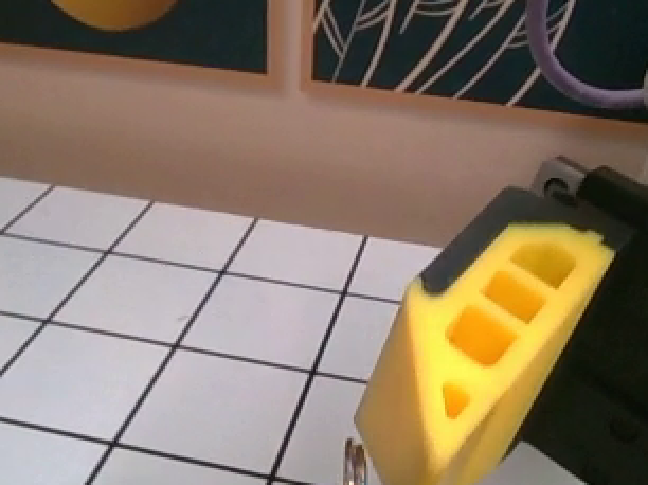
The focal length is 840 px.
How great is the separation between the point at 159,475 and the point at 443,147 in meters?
0.40

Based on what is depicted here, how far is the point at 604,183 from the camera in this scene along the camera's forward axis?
0.580ft

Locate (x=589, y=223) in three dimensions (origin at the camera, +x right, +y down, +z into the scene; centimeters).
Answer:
(5.4, -0.4, 16.8)

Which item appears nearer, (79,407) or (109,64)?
(79,407)

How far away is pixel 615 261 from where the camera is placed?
0.17 metres

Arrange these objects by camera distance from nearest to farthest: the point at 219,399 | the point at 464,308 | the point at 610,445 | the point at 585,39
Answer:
1. the point at 464,308
2. the point at 610,445
3. the point at 219,399
4. the point at 585,39

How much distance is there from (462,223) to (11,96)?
0.46m

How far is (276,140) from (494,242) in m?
0.64

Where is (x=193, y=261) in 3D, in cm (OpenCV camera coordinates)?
(-10.6, 1.6, 68.9)

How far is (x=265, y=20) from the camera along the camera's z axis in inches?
28.99

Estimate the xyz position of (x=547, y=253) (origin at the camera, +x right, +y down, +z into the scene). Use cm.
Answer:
(4.3, 0.2, 16.1)

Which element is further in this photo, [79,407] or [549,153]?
[549,153]

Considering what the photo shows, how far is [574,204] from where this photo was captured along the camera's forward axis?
0.571ft

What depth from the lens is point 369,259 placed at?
0.70 meters

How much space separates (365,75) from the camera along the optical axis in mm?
738

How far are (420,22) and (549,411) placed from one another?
21.92 inches

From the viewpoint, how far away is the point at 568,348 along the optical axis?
0.615ft

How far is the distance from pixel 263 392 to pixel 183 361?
65 millimetres

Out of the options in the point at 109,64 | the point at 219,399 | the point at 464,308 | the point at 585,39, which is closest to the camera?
the point at 464,308

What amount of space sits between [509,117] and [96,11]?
1.270 ft

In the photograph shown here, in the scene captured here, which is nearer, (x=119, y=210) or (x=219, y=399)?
(x=219, y=399)

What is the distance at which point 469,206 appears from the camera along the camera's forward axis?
30.34 inches

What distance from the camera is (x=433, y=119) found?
2.433ft
